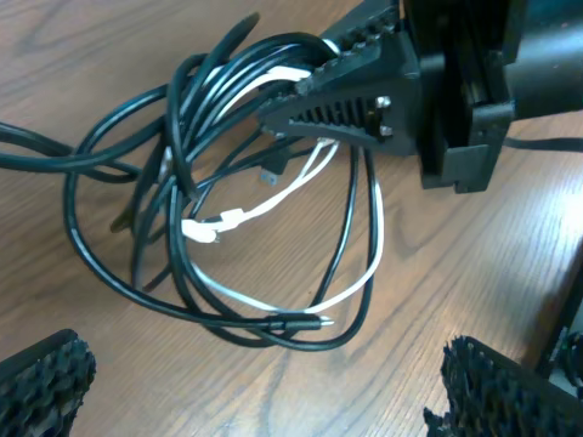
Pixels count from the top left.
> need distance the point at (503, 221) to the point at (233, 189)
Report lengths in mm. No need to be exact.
~320 millimeters
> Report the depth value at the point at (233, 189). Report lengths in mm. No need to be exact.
~410 millimeters
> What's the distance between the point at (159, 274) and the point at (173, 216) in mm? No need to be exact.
~197 millimeters
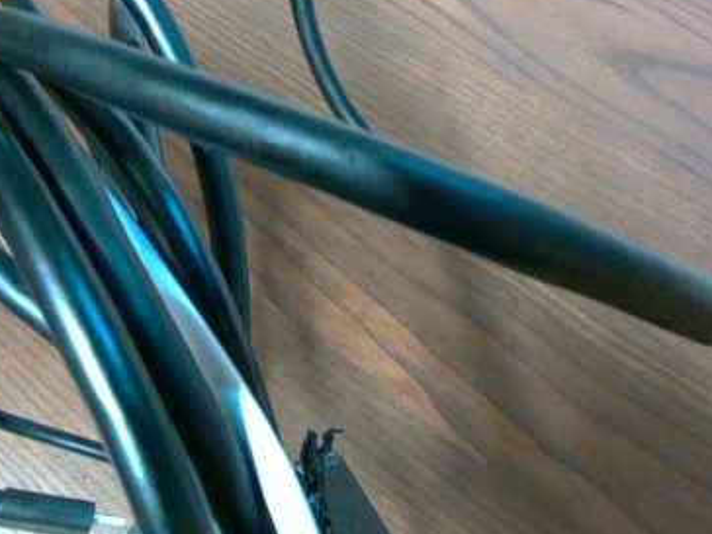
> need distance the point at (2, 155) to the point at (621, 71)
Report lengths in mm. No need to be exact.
~389 millimeters
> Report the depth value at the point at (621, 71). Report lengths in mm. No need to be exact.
~388 millimeters
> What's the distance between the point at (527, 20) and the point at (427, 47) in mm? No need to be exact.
~66 millimeters
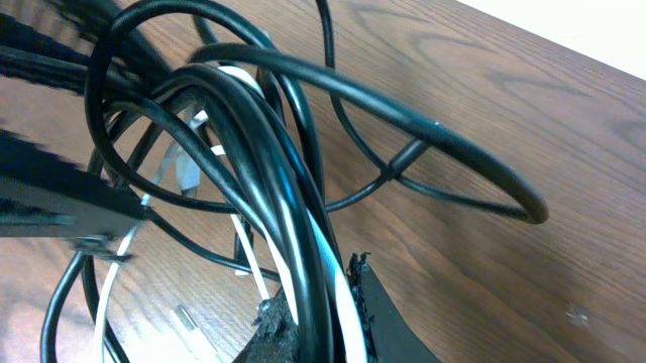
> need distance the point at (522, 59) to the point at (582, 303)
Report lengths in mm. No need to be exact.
~277 millimeters
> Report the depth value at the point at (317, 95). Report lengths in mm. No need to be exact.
~358 millimeters
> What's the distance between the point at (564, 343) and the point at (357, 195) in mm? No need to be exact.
~196 millimeters
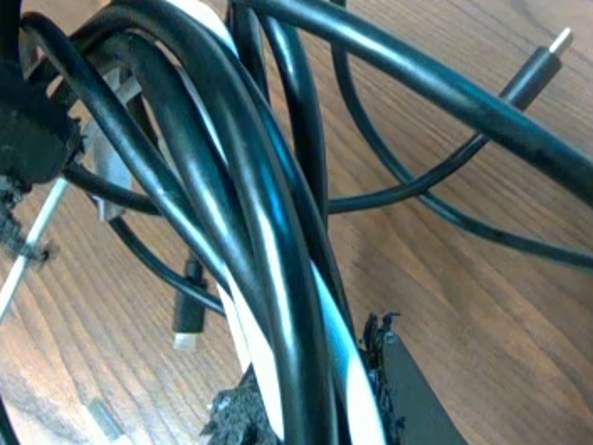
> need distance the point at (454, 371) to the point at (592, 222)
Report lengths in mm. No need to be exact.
~125 millimeters
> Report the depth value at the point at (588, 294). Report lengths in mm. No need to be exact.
~295 millimeters
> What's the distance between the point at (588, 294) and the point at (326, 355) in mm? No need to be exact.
~281 millimeters
